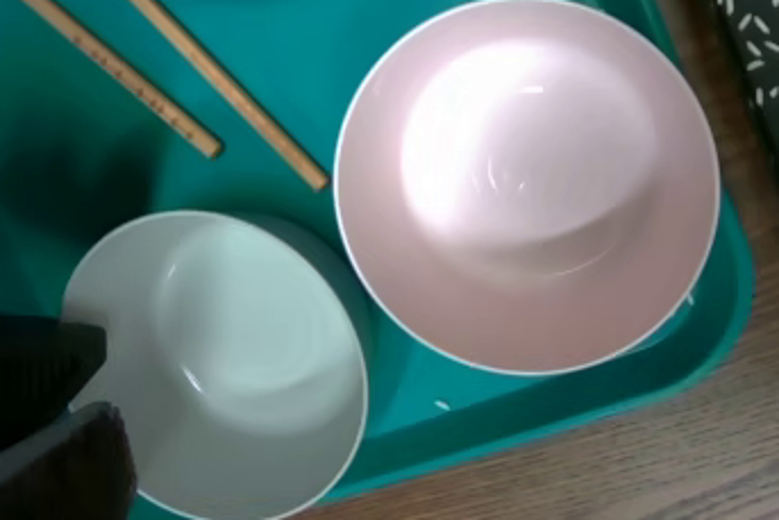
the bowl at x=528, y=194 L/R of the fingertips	right
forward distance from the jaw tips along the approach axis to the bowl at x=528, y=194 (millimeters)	177
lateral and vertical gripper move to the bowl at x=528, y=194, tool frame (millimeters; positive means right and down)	(23, 49)
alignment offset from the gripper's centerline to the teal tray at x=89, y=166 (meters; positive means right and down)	(-0.160, 0.054)
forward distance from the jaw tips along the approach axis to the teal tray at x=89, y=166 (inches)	8.3
